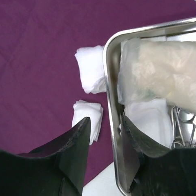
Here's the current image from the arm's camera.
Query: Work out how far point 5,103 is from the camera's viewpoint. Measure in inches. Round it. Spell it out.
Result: Sixteen inches
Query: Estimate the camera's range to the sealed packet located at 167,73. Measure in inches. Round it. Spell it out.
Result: Seven inches
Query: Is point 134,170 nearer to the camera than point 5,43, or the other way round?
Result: Point 134,170
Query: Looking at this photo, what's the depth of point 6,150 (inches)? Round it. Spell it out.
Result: Eighteen inches
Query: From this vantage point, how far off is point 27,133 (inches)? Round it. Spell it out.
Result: Fifteen inches
